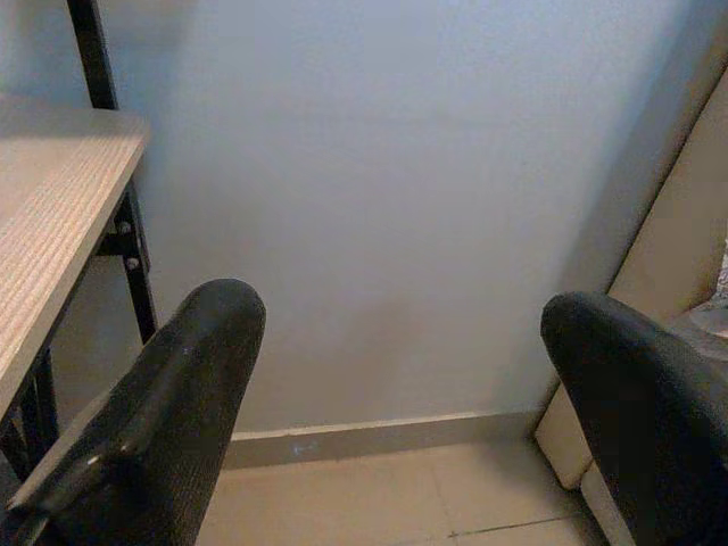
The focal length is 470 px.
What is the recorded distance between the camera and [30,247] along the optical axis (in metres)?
0.258

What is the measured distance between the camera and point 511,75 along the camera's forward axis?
1.822ft

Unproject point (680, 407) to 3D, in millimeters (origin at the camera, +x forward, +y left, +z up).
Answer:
(63, -43, -18)

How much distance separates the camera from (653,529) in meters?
0.068

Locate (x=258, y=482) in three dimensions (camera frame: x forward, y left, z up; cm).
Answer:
(87.9, 20.7, -40.0)

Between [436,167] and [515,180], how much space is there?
0.405 feet

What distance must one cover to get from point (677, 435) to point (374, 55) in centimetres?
51.7

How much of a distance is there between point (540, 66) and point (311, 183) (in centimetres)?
31.2

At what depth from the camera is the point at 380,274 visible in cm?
69.8

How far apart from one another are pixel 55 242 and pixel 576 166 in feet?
2.062

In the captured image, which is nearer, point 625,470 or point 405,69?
point 625,470

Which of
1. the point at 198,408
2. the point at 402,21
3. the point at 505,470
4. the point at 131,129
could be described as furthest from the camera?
the point at 505,470

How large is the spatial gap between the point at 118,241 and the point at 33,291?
0.307 m

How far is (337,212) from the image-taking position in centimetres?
61.7

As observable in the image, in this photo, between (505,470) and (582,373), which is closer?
(582,373)

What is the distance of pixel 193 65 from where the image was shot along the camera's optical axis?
1.552 ft

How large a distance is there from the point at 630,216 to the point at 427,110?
40.2cm

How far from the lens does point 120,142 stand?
38.1 centimetres

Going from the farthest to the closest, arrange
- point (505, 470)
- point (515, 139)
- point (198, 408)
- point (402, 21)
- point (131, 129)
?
1. point (505, 470)
2. point (515, 139)
3. point (402, 21)
4. point (131, 129)
5. point (198, 408)

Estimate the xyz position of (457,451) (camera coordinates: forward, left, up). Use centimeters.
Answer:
(96.2, -18.7, -37.1)

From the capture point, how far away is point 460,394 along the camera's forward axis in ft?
3.073

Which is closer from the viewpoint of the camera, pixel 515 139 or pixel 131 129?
pixel 131 129

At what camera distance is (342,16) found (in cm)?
47.8
